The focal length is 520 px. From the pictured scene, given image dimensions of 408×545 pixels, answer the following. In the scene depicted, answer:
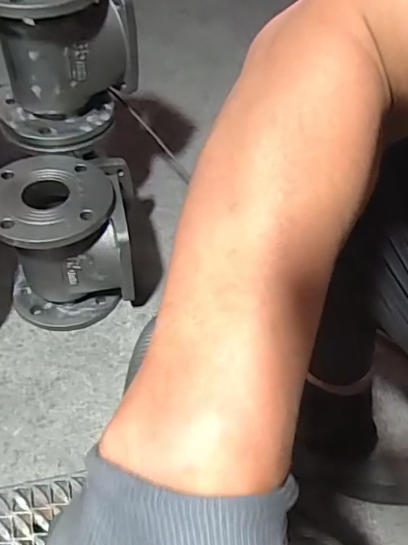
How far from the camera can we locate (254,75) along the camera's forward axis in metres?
0.244

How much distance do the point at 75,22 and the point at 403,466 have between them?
703mm

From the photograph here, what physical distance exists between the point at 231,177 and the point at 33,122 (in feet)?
2.084

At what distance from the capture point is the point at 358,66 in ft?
0.721

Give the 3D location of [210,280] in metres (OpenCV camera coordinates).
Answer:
(0.002, 0.003, 0.199)

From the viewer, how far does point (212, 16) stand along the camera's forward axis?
133.4 cm

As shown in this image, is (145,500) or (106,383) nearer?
(145,500)

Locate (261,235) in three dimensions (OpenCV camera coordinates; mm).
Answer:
(22, -14, 200)

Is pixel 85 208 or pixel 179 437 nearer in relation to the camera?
pixel 179 437

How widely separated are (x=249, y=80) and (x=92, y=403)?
580 mm

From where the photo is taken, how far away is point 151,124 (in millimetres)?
1084

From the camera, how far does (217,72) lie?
1172 millimetres

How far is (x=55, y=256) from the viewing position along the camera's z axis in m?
0.702

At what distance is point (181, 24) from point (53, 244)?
2.824 feet

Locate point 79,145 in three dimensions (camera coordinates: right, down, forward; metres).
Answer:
(-0.180, -0.182, 0.773)

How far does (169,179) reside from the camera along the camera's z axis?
1.032 meters

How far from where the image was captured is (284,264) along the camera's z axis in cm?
19.5

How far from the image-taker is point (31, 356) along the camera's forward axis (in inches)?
30.19

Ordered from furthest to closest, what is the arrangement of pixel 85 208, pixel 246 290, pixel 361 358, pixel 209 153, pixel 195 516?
pixel 85 208, pixel 361 358, pixel 209 153, pixel 246 290, pixel 195 516

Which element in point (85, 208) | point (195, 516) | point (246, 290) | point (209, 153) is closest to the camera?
point (195, 516)

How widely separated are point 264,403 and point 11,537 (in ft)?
1.212

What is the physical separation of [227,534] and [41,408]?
61.4 centimetres

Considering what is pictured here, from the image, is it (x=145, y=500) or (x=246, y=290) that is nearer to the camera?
(x=145, y=500)
